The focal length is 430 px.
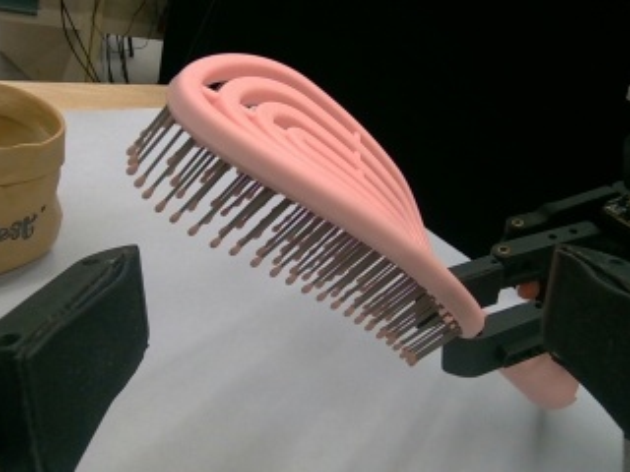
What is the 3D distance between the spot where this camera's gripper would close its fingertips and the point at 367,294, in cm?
1.3

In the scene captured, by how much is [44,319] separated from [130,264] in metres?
0.023

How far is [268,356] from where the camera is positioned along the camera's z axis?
9.73 inches

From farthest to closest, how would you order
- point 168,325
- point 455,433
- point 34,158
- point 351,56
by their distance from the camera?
point 351,56 > point 455,433 > point 168,325 > point 34,158

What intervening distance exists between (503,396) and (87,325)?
1.011ft

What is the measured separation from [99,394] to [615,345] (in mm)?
89

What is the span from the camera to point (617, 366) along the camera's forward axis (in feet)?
0.247

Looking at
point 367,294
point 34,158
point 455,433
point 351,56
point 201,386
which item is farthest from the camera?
point 351,56

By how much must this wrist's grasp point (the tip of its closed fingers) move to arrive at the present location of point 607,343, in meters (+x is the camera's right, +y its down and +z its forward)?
(0.046, 0.011, -0.037)

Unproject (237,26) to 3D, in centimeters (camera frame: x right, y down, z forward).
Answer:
(-24.5, -65.8, 132.8)

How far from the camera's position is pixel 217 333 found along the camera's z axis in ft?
0.805

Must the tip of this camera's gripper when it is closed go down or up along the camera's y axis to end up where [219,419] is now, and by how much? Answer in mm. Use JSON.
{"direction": "down", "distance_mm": 81}

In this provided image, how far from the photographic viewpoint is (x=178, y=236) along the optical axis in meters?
0.296

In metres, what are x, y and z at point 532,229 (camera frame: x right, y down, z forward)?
(0.096, -0.003, 0.192)

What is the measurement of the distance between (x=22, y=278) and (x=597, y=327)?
249 mm

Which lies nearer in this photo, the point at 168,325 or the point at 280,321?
the point at 168,325

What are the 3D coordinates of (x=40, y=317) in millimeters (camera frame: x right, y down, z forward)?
(-41, 12, 61)

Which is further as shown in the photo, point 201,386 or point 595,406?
point 595,406

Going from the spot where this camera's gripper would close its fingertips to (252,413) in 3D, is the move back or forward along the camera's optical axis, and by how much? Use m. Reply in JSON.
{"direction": "forward", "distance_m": 0.100}

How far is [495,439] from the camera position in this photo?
27.0 cm

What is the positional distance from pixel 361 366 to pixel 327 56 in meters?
1.132

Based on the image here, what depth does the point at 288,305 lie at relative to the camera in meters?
0.288

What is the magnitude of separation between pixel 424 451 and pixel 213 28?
1372mm

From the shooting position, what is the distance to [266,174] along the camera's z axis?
90 millimetres

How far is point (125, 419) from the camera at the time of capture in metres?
0.185

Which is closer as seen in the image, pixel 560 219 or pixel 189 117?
pixel 189 117

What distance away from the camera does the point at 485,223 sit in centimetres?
108.6
